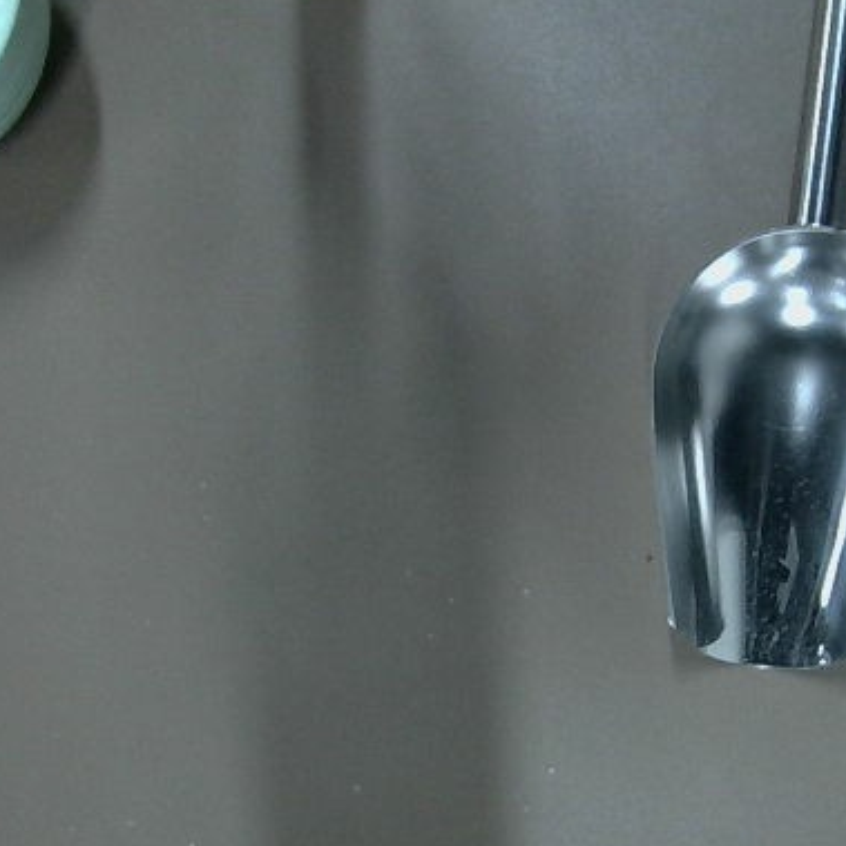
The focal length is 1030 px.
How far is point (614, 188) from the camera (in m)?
0.371
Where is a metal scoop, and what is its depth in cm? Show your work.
Location: (806, 362)
Edges: (806, 94), (806, 666)
Size in pixels = 666 - 94 = 572 px
Physical size ≈ 18.4 cm
Distance from the camera = focal length * physical size / size in pixels = 1030 * 18.4 / 572 = 33.1 cm
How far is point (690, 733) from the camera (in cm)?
36.1
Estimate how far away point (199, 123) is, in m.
0.383
